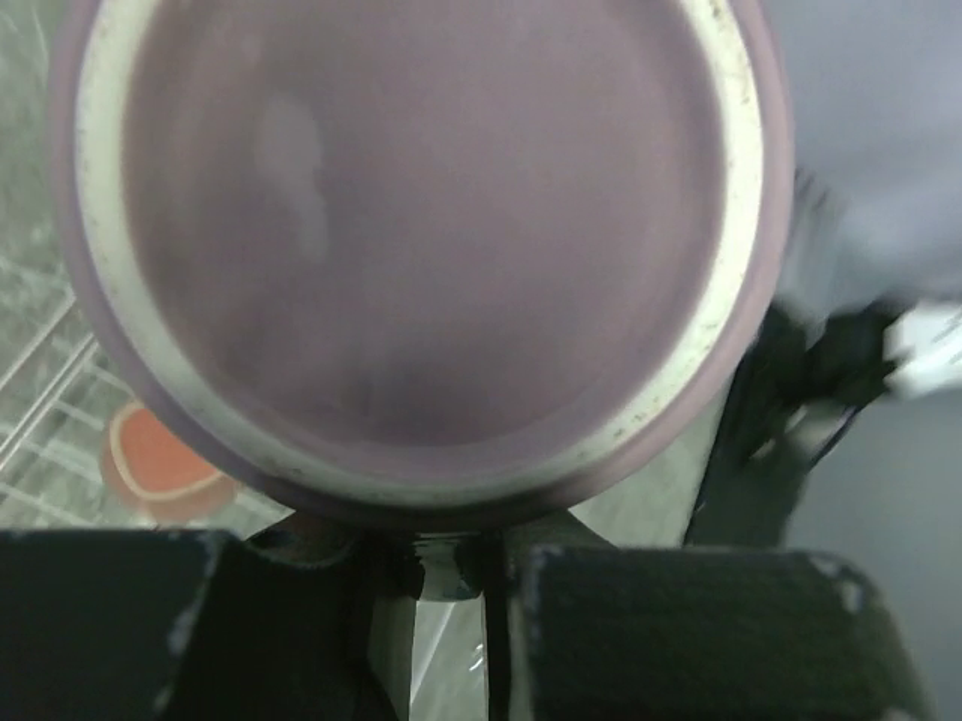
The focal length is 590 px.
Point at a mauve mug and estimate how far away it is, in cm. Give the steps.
Location: (426, 259)
Edges: (68, 265), (777, 265)
Size in the image = 777 - 68 = 709 px
Real size ~ 8.5 cm
Depth = focal length * real size / size in the image = 590 * 8.5 / 709 = 7.1 cm
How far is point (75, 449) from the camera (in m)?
0.379
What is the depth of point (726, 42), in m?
0.065
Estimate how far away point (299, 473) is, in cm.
7.4
